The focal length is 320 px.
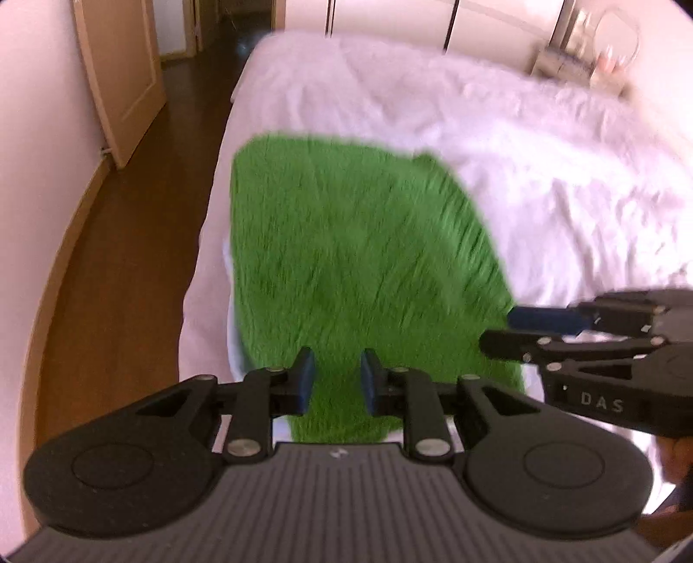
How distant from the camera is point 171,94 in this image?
1.659 meters

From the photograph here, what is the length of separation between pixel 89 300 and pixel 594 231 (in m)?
1.413

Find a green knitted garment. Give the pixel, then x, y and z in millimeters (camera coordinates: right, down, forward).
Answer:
(355, 243), at (10, -23, 204)

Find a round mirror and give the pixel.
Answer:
(598, 48)

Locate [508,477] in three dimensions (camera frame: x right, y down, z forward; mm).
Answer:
(32, 38, 47)

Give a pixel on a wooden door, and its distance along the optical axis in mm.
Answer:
(117, 78), 976 mm

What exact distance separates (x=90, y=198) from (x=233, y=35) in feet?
8.471

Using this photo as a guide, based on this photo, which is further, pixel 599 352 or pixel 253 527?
pixel 599 352

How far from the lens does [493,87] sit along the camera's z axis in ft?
2.651

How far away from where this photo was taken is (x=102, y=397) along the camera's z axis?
0.712 metres

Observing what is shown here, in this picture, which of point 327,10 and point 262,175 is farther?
point 327,10

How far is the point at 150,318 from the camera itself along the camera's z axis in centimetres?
86.9

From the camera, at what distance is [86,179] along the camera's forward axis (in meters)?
1.013

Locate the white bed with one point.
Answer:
(542,173)

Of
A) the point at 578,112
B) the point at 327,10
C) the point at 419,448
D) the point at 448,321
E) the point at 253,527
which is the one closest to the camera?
the point at 253,527

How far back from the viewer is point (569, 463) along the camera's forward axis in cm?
4.6

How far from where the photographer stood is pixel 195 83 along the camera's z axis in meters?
1.756

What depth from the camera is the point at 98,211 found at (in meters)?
1.061

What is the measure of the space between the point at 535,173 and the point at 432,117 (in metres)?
0.232

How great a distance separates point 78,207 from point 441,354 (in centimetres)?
140.1

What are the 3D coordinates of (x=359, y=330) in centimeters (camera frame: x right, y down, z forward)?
(1.1, 2.8, 17.5)
